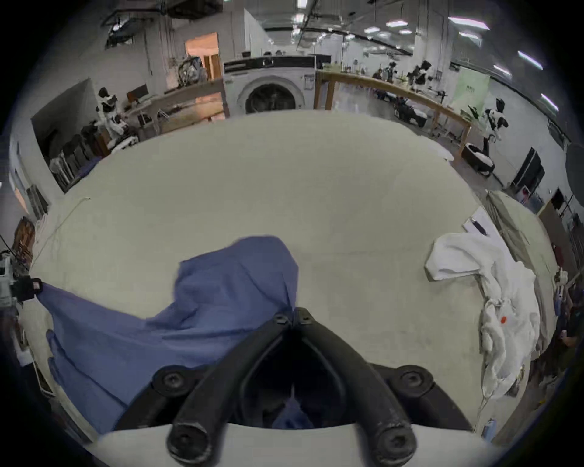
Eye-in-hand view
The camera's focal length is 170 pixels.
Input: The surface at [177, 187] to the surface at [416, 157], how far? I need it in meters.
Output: 0.649 meters
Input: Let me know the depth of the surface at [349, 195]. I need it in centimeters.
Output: 29.0 centimeters
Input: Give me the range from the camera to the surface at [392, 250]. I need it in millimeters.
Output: 224 millimeters
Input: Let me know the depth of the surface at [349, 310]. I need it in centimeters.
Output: 18.0 centimeters
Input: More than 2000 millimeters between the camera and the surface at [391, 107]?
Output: yes
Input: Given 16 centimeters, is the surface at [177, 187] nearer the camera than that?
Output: no
